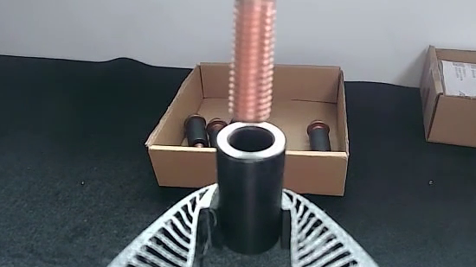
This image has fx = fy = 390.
Input: What depth would a depth sensor at the camera report for the dark metal sleeve @ (250,143)? No need to be exact. Write numbers in words.
Output: Eleven centimetres.
